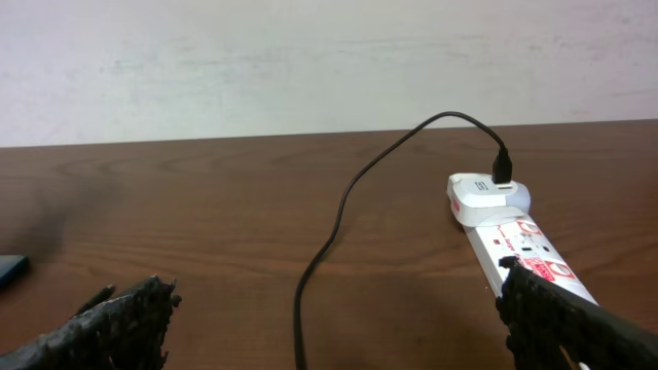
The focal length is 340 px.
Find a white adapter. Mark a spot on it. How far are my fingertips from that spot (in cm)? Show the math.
Where the fingertips would meet: pixel (325, 305), depth ~ 9.5 cm
White adapter: pixel (489, 205), depth ~ 32.0 cm
Forward = object depth - fingertip depth = 32.0 - 9.5 = 22.5 cm
Right of the fingertips ~ 15.8 cm
Down from the fingertips ~ -1.4 cm
Total distance = sqrt(forward**2 + right**2 + down**2) = sqrt(22.5**2 + 15.8**2 + (-1.4)**2) = 27.5 cm
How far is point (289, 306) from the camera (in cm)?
29.4
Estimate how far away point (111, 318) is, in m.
0.07
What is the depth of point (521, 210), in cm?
31.7
